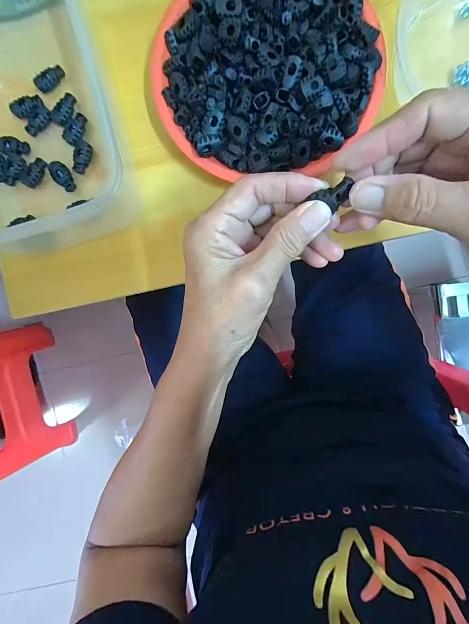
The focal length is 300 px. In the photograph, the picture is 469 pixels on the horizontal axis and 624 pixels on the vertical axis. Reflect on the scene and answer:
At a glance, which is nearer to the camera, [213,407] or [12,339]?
[213,407]

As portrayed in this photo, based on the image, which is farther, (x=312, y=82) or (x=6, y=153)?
(x=6, y=153)

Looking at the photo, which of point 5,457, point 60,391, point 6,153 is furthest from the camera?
point 60,391

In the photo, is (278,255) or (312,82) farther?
(312,82)

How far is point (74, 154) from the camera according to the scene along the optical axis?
0.279m

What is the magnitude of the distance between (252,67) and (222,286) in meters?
0.207

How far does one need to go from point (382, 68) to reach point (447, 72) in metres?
0.075

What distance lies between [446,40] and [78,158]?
0.357 metres

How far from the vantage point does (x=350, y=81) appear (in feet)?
0.809

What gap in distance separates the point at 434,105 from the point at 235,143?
6.30 inches

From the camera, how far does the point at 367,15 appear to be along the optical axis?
0.252 meters

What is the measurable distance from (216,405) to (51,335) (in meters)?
0.781

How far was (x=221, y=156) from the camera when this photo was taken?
0.260 metres

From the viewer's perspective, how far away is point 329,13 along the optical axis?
248 mm

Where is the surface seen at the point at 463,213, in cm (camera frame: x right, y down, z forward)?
(10.7, -4.6, 13.9)

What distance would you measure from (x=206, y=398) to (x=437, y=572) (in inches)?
6.76

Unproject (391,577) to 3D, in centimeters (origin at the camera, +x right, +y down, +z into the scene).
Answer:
(9.5, 16.0, 17.9)

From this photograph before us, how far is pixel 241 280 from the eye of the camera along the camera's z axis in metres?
0.167

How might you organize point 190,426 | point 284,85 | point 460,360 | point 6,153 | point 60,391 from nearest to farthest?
point 190,426
point 284,85
point 6,153
point 460,360
point 60,391

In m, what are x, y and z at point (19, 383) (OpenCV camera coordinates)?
(-0.508, 0.169, 0.704)

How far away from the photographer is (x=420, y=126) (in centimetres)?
14.3

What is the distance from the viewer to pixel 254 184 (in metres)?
0.171

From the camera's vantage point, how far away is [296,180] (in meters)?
0.171
